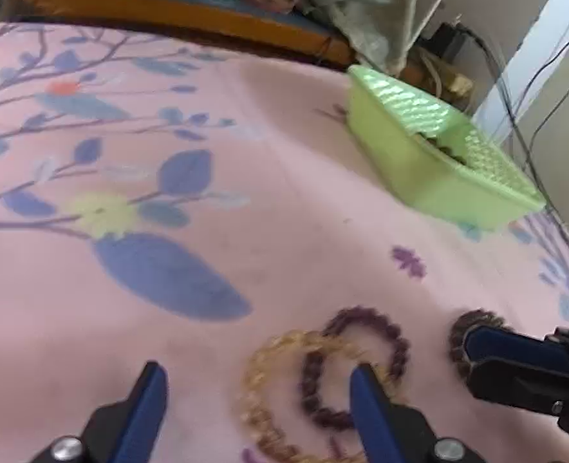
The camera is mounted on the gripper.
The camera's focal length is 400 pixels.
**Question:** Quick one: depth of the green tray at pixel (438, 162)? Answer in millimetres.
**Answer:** 246

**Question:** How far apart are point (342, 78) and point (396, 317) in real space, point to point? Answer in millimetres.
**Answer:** 382

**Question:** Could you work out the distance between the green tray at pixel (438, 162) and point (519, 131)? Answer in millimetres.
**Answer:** 582

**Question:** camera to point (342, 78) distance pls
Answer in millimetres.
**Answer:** 488

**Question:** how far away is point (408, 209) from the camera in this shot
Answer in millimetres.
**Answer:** 285

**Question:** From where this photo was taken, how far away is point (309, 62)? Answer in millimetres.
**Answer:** 504

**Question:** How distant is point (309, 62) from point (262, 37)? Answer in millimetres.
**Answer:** 80

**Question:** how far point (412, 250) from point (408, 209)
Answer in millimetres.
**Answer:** 48

